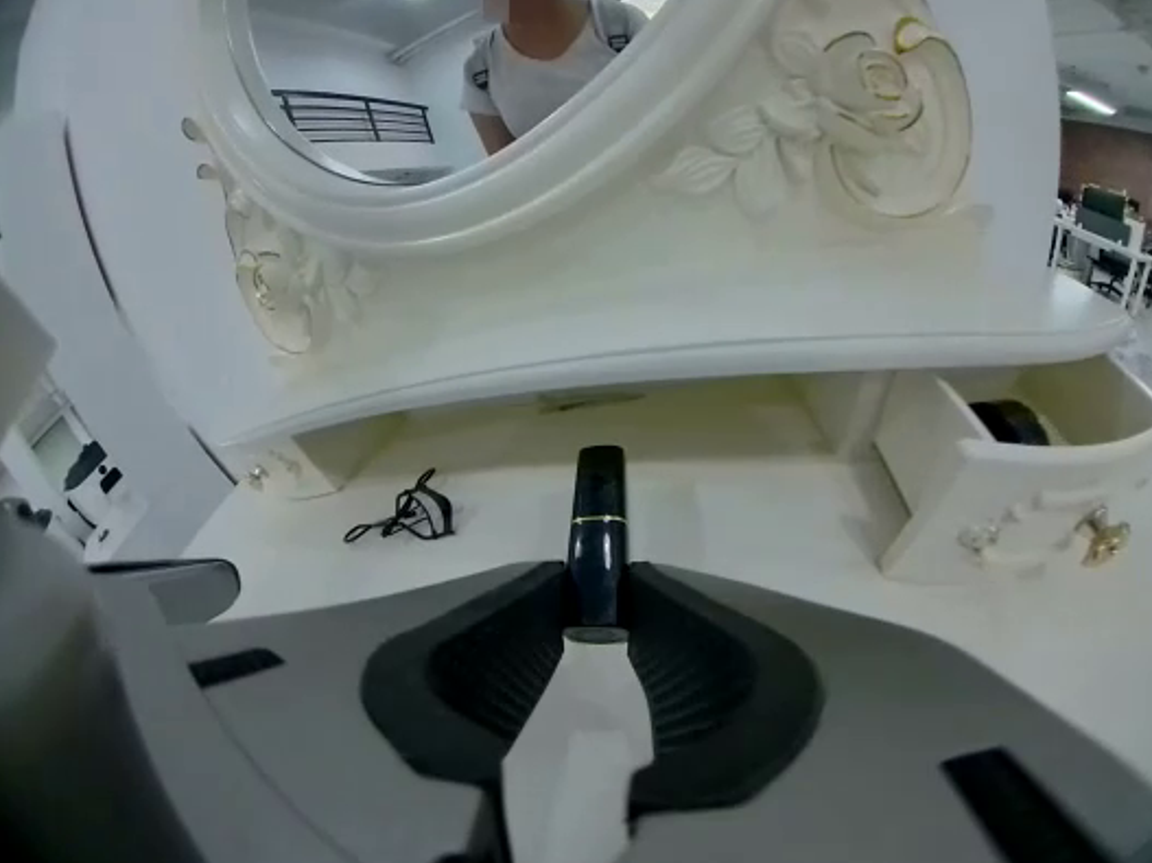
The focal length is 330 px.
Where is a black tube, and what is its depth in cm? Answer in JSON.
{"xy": [600, 507], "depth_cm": 12.2}
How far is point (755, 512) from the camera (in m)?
0.15
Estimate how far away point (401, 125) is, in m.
3.56
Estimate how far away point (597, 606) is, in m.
0.10
